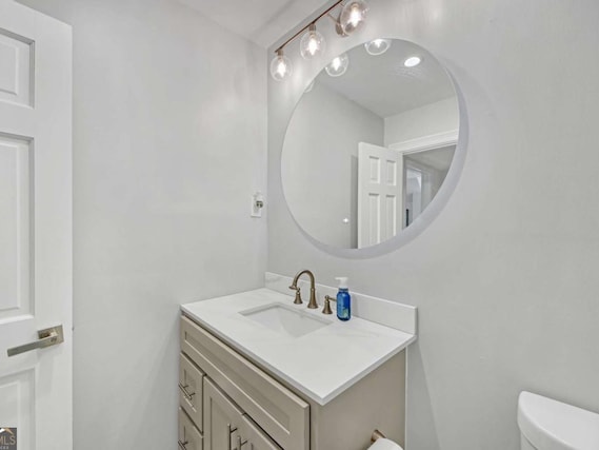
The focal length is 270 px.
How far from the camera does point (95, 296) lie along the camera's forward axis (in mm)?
1116

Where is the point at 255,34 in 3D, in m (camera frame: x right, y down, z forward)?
(-0.27, -1.15, 1.60)

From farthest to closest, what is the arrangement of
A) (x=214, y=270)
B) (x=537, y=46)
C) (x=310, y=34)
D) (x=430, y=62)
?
1. (x=214, y=270)
2. (x=310, y=34)
3. (x=430, y=62)
4. (x=537, y=46)

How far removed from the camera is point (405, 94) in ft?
3.75

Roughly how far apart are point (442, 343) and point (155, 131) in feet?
5.10

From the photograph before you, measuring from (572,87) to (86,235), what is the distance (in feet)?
5.74

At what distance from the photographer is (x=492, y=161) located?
921 millimetres

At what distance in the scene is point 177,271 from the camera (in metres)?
1.37

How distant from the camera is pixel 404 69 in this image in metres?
1.13

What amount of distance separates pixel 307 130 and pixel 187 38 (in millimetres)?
794

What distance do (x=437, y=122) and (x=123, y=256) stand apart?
1451 mm

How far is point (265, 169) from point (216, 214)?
474mm

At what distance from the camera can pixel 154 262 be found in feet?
4.23

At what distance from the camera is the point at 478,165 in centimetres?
95

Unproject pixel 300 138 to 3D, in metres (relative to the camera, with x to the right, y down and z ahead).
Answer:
(0.00, -0.50, 1.55)

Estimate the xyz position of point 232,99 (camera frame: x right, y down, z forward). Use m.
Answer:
(-0.41, -0.75, 1.57)

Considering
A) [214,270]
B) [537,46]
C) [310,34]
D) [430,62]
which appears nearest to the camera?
[537,46]

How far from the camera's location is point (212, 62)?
148cm

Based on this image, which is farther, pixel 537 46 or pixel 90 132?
pixel 90 132

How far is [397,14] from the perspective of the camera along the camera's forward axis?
1137mm

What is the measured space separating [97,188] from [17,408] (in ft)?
2.75

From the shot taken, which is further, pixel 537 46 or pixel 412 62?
pixel 412 62
